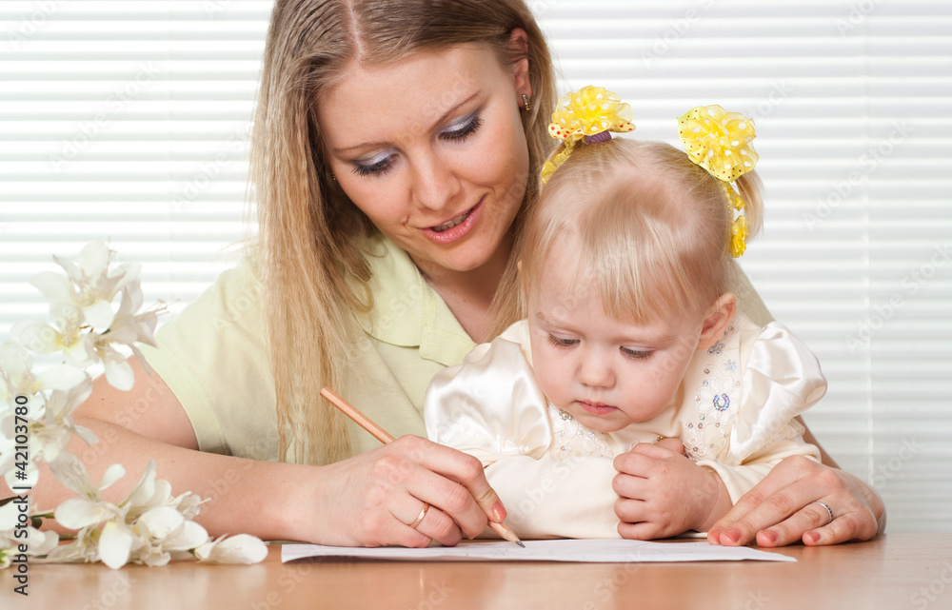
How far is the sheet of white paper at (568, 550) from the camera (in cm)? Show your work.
Edge pixels: (280, 556), (780, 553)
Real span ≈ 30.6 cm
Span in pixels = sqrt((780 - 280)^2 + (556 - 553)^2) = 500 px
Focal length ≈ 2110 px
Distance from the camera = focal length * real span / span in pixels = 2110 * 30.6 / 500 = 129.1 cm
